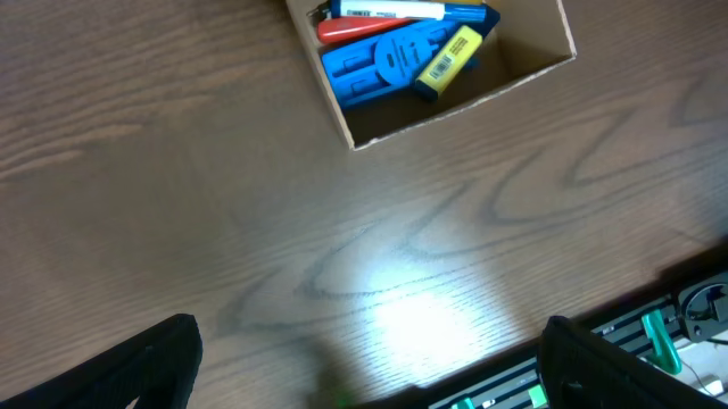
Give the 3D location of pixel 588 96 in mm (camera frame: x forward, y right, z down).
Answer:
(391, 237, -116)

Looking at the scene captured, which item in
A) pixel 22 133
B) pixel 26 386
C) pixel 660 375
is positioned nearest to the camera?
pixel 660 375

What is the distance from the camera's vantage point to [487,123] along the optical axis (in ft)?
1.263

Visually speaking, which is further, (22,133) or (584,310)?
(584,310)

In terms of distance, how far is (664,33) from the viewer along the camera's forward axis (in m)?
0.389

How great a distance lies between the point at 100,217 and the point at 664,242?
0.612m

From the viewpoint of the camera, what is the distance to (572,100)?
1.280 ft

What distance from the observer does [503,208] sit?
1.309ft

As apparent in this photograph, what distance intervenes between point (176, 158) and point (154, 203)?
0.168ft

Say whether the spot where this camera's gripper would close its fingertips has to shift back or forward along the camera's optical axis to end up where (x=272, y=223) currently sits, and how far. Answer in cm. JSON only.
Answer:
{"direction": "forward", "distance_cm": 28.3}

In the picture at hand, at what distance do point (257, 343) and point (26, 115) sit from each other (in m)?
0.313

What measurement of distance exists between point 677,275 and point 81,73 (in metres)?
0.672

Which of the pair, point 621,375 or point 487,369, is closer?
point 621,375

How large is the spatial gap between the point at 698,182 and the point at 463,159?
0.279 metres

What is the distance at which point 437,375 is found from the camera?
0.419m

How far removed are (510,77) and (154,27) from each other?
352 millimetres

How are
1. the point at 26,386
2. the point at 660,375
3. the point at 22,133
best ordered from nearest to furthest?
the point at 660,375
the point at 22,133
the point at 26,386

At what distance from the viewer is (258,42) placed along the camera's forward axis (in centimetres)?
35.4

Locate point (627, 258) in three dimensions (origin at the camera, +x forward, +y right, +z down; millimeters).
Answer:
(421, 300, 62)

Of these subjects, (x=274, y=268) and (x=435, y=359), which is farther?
(x=435, y=359)

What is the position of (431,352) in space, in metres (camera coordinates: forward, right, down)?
(0.414, 0.073, 0.167)

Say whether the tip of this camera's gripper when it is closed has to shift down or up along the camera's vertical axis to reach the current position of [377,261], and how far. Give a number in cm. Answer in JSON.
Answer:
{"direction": "down", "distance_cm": 2.7}

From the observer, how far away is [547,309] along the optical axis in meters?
0.421

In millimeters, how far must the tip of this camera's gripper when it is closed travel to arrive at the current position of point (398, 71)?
293

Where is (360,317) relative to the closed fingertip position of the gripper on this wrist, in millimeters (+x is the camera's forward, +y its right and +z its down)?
(305, -6, 89)

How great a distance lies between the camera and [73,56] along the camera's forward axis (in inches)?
13.40

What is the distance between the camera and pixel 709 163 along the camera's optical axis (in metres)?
0.414
